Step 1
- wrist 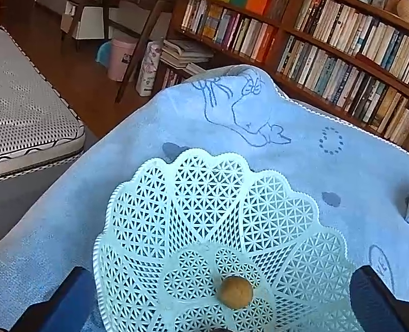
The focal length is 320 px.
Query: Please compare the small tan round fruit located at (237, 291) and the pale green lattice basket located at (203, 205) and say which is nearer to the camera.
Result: The small tan round fruit
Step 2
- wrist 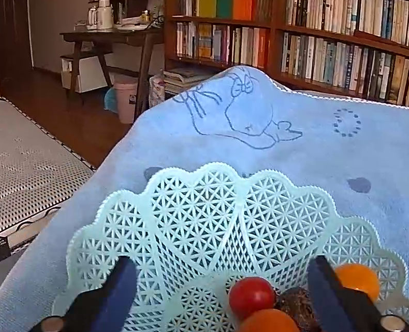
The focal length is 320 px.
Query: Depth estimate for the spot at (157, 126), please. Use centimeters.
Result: 33.7 centimetres
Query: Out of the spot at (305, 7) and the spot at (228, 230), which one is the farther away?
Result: The spot at (305, 7)
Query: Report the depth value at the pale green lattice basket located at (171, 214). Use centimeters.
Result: 20.9 centimetres
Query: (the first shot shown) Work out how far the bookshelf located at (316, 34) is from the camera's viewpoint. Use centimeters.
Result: 139.6 centimetres
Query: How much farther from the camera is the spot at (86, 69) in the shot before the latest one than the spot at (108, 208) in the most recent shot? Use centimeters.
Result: 226.6 centimetres
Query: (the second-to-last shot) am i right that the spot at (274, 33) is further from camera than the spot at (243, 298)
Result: Yes
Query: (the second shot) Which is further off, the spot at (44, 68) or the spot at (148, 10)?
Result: The spot at (44, 68)
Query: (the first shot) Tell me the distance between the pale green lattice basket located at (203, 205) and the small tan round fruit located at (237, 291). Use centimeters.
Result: 7.9 centimetres
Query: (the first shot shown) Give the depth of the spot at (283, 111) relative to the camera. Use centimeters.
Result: 55.4 centimetres
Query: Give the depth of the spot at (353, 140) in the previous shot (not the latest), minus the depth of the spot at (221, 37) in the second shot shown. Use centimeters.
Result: -119.5 centimetres
